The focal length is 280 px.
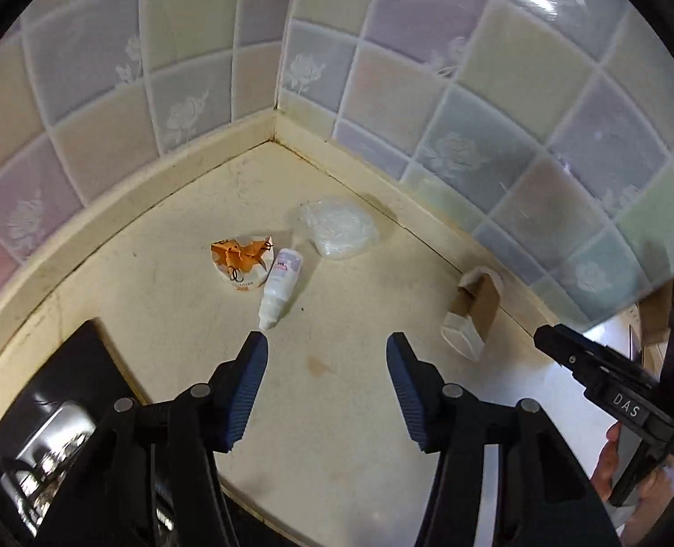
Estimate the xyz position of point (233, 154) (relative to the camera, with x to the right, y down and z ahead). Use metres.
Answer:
(-0.135, -0.155, 0.320)

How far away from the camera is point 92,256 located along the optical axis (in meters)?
0.218

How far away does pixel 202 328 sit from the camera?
0.223 metres

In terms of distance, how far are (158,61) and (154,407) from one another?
0.901 feet

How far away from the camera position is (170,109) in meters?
0.210

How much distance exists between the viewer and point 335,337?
24.9cm

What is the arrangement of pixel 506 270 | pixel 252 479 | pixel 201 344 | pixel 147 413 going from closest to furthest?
pixel 147 413 < pixel 252 479 < pixel 201 344 < pixel 506 270

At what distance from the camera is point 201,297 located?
236mm

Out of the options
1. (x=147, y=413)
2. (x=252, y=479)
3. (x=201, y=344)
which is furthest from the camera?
(x=201, y=344)

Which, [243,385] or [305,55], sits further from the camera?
[305,55]

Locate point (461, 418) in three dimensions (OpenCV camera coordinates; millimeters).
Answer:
(35, 41, 65)

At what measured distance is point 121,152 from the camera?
196 mm

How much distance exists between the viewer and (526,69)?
14.5cm

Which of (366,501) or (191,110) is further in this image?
(191,110)

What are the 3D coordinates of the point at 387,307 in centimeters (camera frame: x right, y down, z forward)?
(5.1, 3.4, 27.6)

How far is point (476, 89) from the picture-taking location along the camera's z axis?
0.189 meters

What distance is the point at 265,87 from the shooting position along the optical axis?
0.292 metres

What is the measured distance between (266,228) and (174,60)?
0.681ft

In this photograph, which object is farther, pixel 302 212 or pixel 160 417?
pixel 302 212

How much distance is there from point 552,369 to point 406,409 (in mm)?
357

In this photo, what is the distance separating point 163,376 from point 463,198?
1.138ft

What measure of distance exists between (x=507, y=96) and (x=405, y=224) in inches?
7.73

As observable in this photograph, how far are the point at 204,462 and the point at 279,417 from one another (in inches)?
6.81
